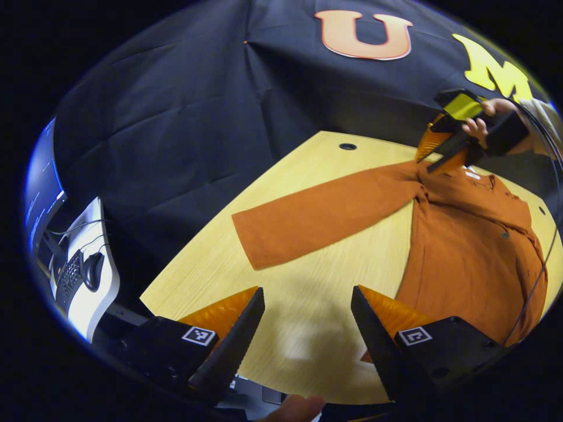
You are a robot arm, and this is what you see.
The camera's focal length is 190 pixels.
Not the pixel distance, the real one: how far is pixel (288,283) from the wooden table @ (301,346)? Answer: 87 mm
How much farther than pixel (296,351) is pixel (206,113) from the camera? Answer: 368 mm
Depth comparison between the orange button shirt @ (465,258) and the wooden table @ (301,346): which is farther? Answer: the orange button shirt
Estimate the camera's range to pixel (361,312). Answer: 103 mm
